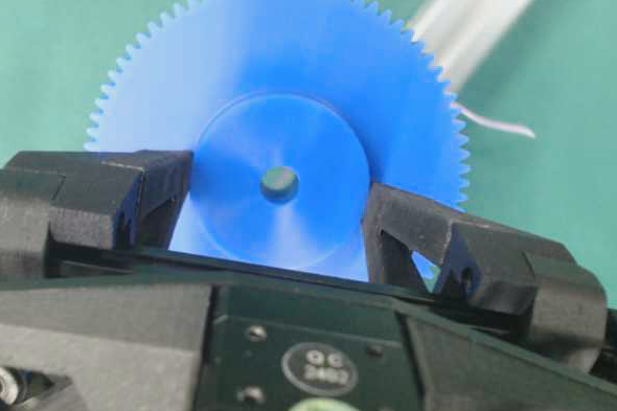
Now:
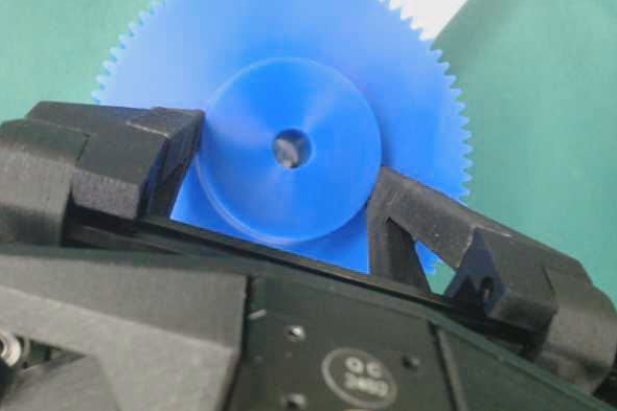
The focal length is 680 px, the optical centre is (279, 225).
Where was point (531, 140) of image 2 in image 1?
[596, 174]
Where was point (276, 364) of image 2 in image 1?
moved
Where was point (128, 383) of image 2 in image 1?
moved
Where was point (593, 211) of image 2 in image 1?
out of view
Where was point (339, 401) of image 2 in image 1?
moved
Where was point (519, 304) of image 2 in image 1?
moved
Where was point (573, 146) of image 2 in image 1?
out of view
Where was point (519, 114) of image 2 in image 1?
[589, 149]
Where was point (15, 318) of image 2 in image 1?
moved
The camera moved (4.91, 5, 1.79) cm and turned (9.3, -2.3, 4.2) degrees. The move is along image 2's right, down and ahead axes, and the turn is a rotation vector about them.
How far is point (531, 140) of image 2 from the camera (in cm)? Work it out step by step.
Match in image 1: (596, 174)
Lens distortion: small
Without the rotation = (596, 174) rotated by (-9.3, 2.3, -4.2) degrees = (629, 260)
Shift in y = 260 - 140 = 120 px
Pixels from centre = 260 - 225 = 35 px
Depth = (focal length * move down - pixels from centre * move ahead) / shift = (680 * 5 - 35 * 1.79) / 120 = (3400 - 62.65) / 120 = 3337.35 / 120 = 27.8 cm
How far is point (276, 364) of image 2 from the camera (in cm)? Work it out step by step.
Match in image 1: it moved, so can't triangulate
Estimated depth ~ 8.2 cm
